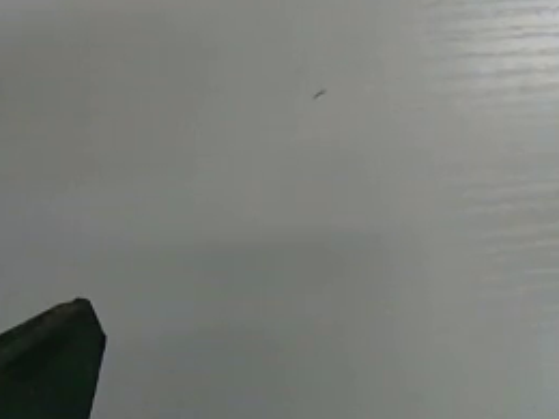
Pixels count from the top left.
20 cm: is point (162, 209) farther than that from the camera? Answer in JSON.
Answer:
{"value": true}
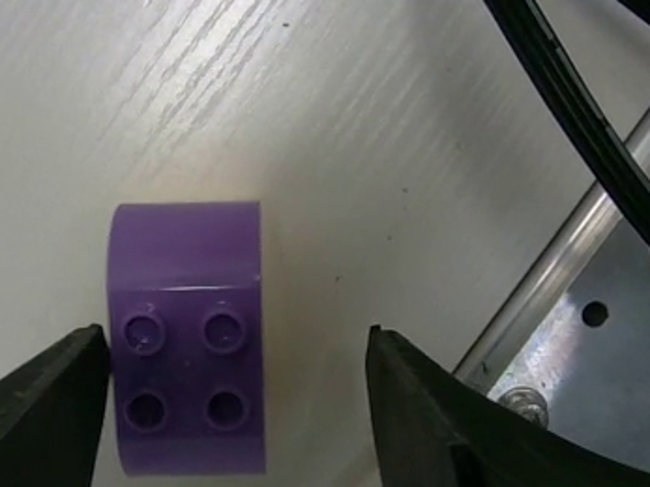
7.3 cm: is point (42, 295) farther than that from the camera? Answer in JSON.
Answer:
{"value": true}
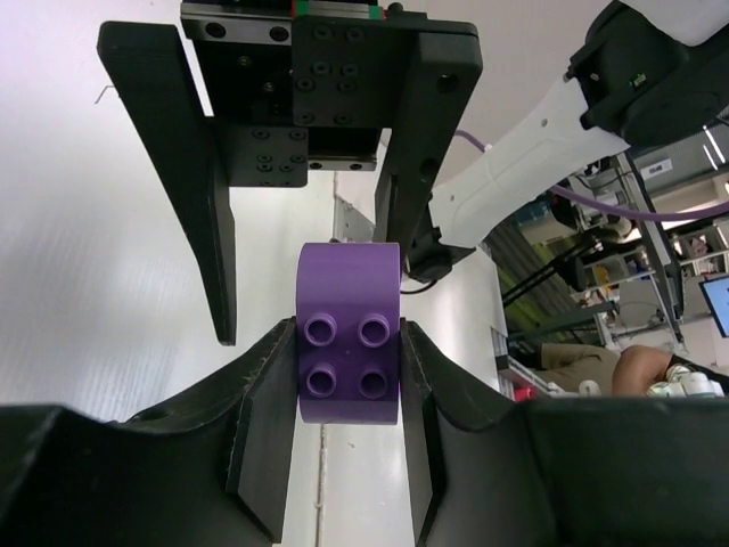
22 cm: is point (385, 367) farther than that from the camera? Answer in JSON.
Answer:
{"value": false}
